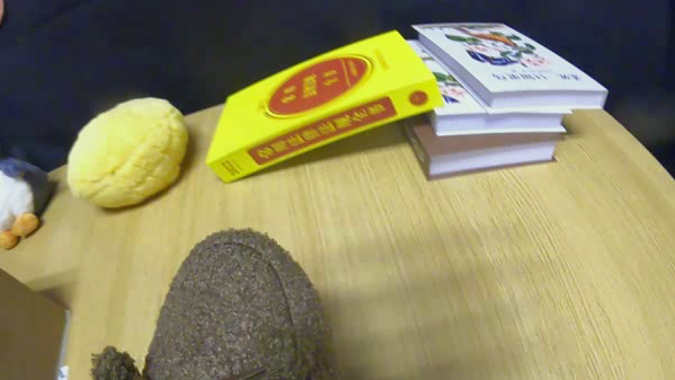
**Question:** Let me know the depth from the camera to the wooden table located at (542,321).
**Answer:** 24.8 centimeters

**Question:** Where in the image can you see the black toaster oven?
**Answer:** black toaster oven not visible

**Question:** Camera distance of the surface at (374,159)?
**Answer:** 42.2 centimeters

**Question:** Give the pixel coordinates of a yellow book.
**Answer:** (322,102)

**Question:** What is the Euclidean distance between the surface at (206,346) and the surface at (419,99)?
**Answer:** 32.6 centimeters

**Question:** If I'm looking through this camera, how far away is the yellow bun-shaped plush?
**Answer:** 38.4 centimeters

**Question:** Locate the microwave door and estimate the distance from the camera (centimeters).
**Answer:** not in frame

